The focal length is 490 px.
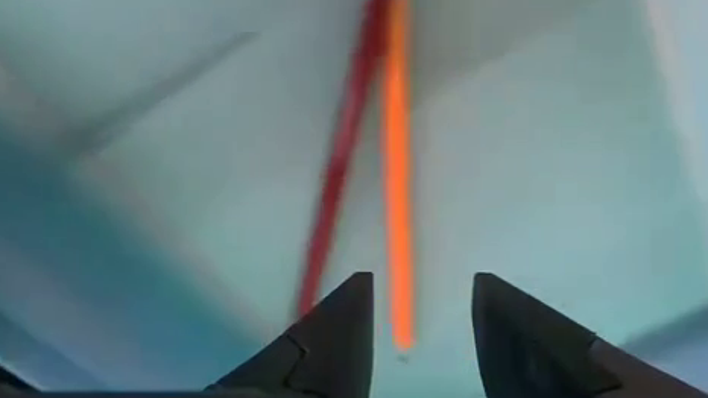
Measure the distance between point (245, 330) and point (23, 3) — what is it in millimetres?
131

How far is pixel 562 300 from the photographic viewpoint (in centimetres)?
19.4

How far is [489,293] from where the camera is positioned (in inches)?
3.59

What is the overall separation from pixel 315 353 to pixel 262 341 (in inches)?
5.67

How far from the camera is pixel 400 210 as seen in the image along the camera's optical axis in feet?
0.566

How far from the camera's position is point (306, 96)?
6.01 inches

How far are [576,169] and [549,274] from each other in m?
0.046

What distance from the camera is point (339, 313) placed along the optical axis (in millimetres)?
82

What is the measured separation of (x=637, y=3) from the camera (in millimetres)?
138

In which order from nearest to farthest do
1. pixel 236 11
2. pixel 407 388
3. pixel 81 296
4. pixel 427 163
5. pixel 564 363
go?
pixel 564 363 → pixel 236 11 → pixel 427 163 → pixel 81 296 → pixel 407 388

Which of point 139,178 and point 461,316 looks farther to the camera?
point 461,316

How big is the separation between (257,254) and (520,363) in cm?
12.3

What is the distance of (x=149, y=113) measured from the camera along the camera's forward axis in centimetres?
15.6

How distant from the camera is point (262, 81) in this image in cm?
15.0

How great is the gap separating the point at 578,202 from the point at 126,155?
0.154 meters

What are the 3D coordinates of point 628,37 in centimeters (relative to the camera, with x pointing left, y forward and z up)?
(-8.2, 14.3, 4.9)

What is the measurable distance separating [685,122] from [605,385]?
0.443 feet

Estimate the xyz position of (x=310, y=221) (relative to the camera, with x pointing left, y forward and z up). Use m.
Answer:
(0.015, 0.175, -0.008)

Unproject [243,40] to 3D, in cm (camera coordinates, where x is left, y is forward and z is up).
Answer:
(3.1, 14.4, 4.5)

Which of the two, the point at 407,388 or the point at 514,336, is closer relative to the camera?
the point at 514,336

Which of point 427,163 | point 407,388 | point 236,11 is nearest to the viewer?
point 236,11

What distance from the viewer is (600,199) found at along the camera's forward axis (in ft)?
0.559
